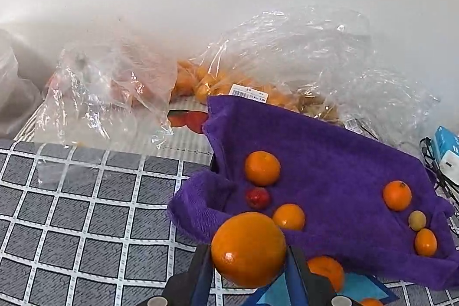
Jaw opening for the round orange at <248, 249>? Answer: I'd say 0.032 meters.
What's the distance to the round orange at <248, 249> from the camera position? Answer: Around 0.105 meters.
